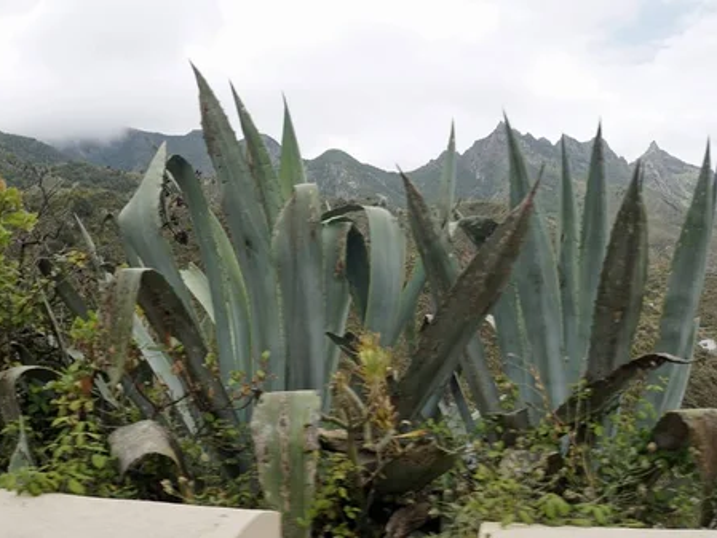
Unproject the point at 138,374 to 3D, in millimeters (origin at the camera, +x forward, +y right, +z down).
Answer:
(2457, -637, 305)

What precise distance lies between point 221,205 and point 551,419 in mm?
1029

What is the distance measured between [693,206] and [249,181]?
121 centimetres

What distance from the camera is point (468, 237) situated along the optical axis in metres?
2.54

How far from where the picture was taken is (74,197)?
32.7 feet

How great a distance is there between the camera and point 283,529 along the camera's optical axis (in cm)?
163

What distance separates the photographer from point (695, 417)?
1.72 metres

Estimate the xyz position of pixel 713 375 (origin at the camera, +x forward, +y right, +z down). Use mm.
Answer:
(7240, 3077, 929)

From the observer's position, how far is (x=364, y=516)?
189 centimetres

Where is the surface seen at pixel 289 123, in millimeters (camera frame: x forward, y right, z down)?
(2592, -210, -446)

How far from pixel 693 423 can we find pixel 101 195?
1296 centimetres

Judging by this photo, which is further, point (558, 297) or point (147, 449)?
point (558, 297)

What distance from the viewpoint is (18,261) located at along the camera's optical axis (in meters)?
3.26

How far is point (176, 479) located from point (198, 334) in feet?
1.26

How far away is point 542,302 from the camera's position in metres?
2.33

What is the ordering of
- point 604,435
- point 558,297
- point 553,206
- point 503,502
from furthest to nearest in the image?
point 553,206, point 558,297, point 604,435, point 503,502

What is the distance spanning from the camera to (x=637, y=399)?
2.04 metres

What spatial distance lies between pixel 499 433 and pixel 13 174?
69.7 feet

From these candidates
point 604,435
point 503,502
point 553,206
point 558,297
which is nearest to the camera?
point 503,502

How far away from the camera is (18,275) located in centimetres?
297

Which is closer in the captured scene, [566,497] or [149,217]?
[566,497]

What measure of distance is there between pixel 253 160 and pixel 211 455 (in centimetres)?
82

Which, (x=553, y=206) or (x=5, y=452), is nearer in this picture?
(x=5, y=452)
